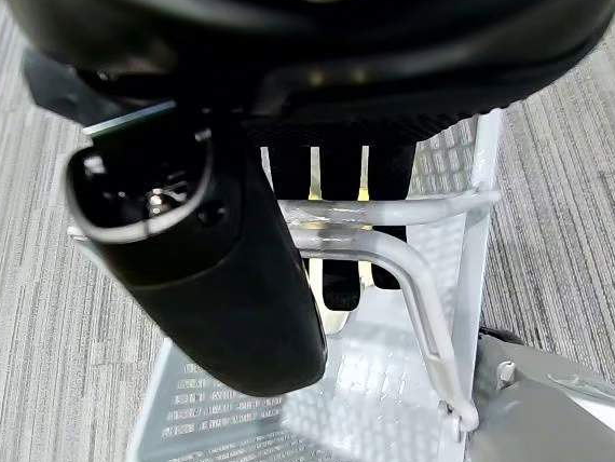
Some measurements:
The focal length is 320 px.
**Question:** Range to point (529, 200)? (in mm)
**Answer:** Approximately 583 millimeters.

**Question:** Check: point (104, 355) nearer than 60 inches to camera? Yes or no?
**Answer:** Yes.

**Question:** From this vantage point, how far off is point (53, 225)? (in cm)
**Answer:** Approximately 105 centimeters.

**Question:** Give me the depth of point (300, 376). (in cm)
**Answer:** Approximately 9 centimeters.

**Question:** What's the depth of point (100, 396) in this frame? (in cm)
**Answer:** Approximately 79 centimeters.

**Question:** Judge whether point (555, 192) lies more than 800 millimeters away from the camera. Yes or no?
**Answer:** No.

